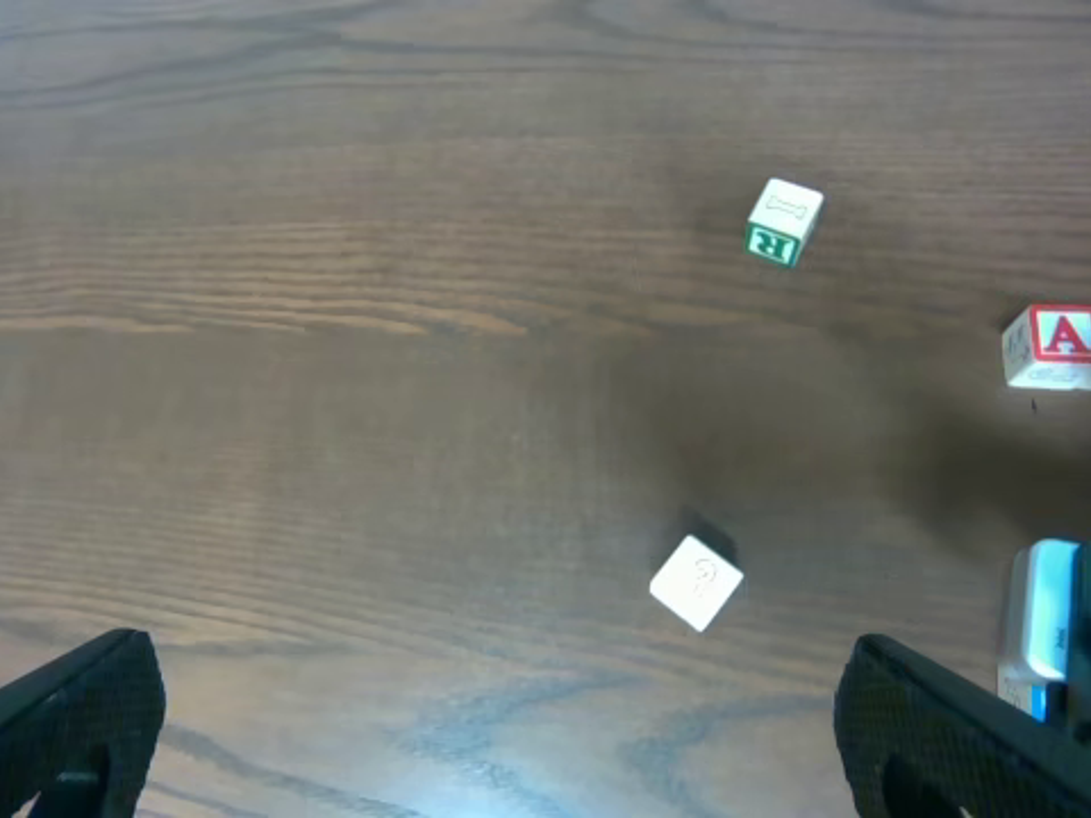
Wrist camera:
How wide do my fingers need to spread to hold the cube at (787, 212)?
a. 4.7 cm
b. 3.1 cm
b
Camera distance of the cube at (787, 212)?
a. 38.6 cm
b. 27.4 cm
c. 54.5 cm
a
